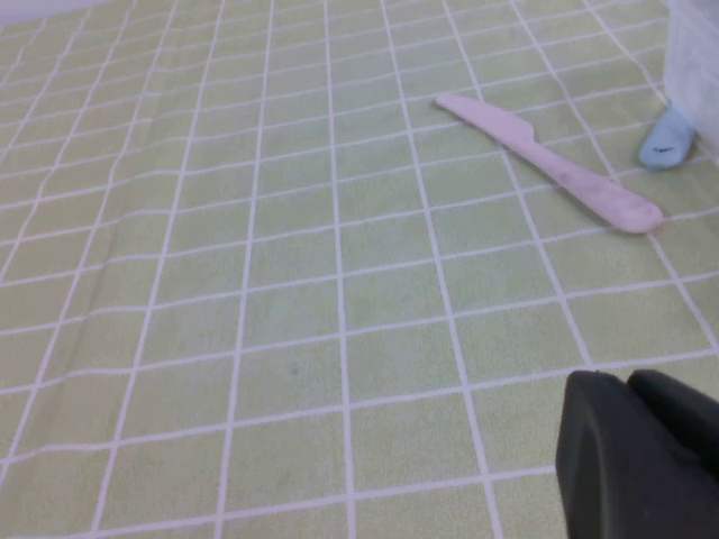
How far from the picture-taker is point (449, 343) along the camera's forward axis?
0.889 ft

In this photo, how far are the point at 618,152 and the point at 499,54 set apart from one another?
0.132 m

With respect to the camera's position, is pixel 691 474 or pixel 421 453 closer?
pixel 691 474

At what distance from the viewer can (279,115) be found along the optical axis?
0.432 meters

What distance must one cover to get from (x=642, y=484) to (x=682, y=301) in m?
0.208

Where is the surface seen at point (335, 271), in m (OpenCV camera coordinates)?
(-0.012, -0.002, 0.314)

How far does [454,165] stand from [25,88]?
36.5 centimetres

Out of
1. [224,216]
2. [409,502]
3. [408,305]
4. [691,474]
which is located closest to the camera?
[691,474]

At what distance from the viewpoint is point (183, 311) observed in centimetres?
31.3

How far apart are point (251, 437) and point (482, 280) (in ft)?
0.381

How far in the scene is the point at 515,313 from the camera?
0.905ft

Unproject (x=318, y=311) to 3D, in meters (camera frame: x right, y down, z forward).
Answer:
(-0.019, 0.016, 0.297)

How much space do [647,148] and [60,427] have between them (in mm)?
290

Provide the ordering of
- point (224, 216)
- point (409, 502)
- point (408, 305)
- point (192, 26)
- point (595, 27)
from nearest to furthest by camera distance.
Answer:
point (409, 502)
point (408, 305)
point (224, 216)
point (595, 27)
point (192, 26)

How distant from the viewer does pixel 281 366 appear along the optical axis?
278 millimetres

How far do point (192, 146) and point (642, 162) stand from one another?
0.842 feet

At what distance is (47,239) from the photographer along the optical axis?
375 millimetres

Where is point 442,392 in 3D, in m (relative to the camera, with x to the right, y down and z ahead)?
(0.030, 0.043, 0.254)

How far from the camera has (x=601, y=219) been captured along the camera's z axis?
30.7cm

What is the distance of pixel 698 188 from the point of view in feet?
1.020

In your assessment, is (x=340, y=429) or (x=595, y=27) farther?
(x=595, y=27)

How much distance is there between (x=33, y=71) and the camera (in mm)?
557
